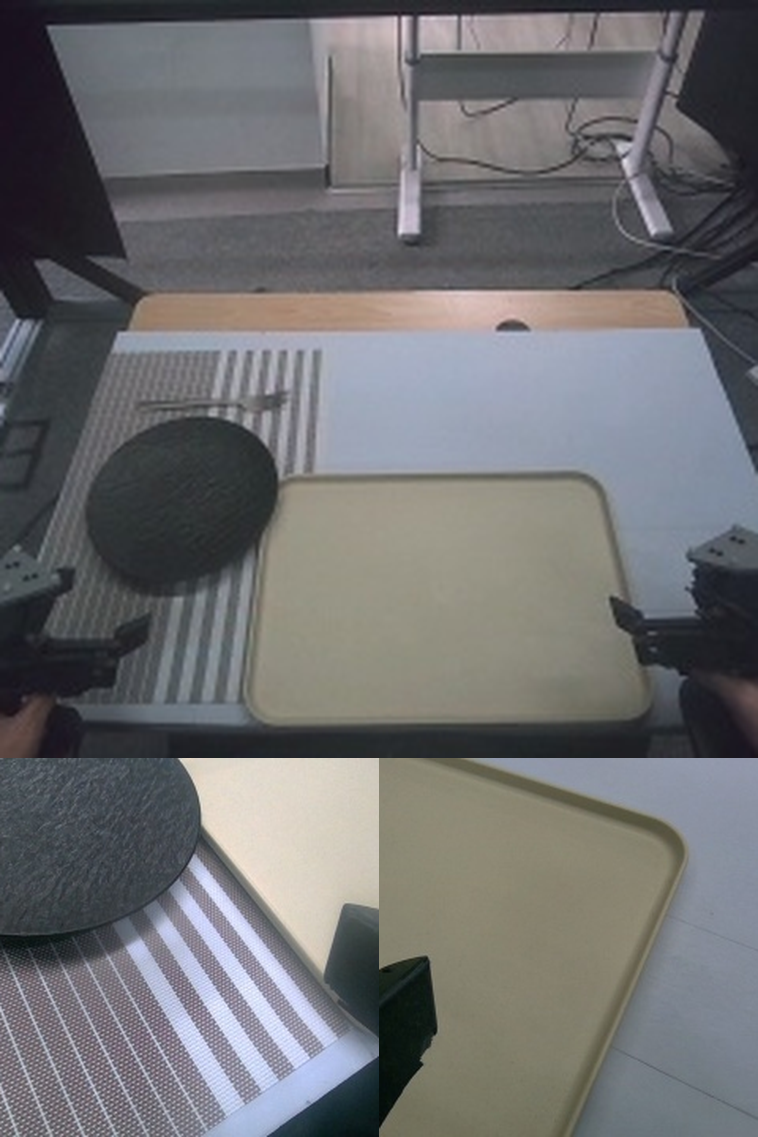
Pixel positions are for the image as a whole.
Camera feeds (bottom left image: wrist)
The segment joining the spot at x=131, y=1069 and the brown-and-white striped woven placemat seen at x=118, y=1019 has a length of 2.6 centimetres.
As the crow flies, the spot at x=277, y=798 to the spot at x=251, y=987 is 16.6 centimetres.
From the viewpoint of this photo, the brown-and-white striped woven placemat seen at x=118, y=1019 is 17.8 centimetres away.
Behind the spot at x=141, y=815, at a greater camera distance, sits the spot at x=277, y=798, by 5.6 centimetres.
